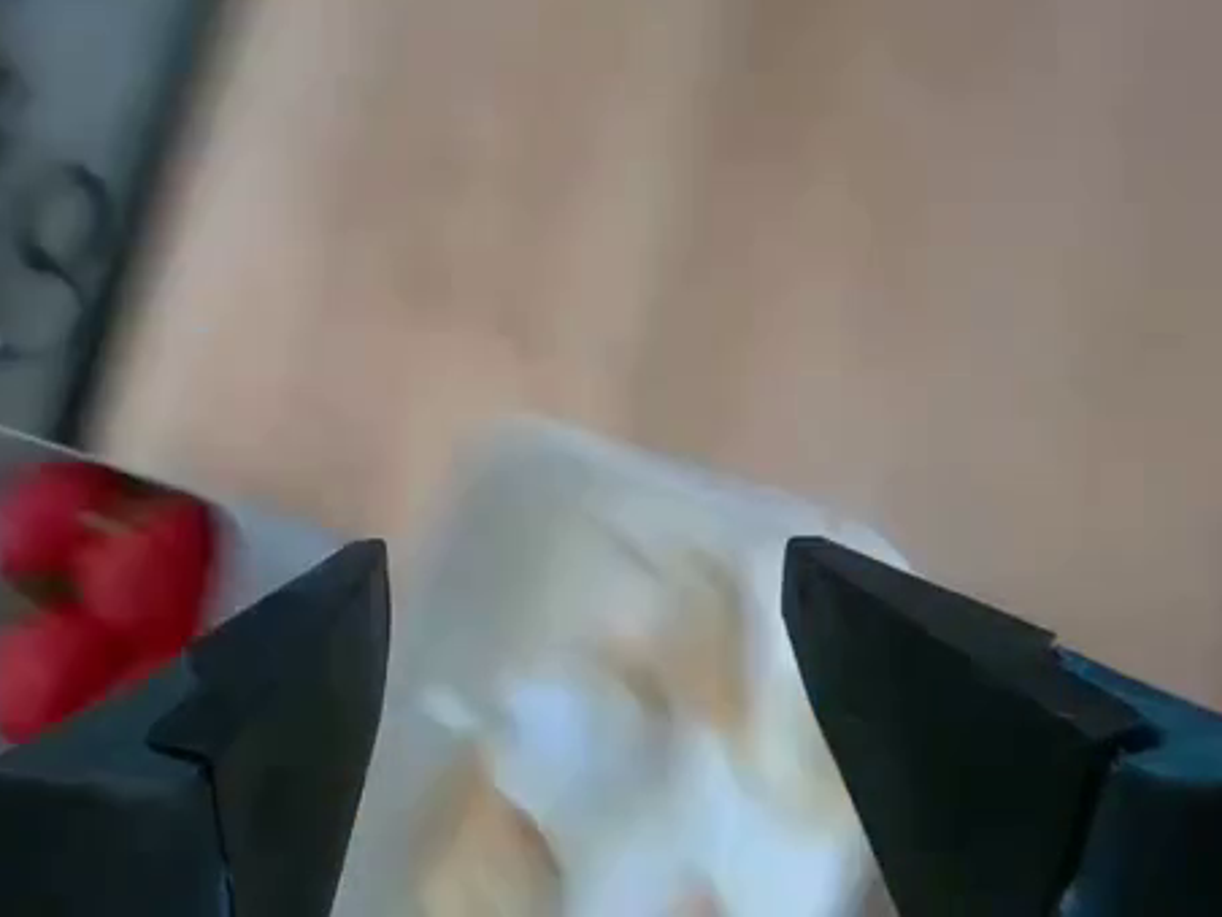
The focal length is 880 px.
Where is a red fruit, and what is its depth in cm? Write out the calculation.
Pixel: (41, 528)
Edge pixels: (54, 463), (54, 572)
Span in the image = 572 - 463 = 109 px
Actual span ≈ 4.8 cm
Depth = focal length × actual span / span in the image = 880 × 4.8 / 109 = 38.8 cm
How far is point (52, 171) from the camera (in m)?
2.15
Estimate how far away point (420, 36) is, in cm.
42.0
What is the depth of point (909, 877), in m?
0.08
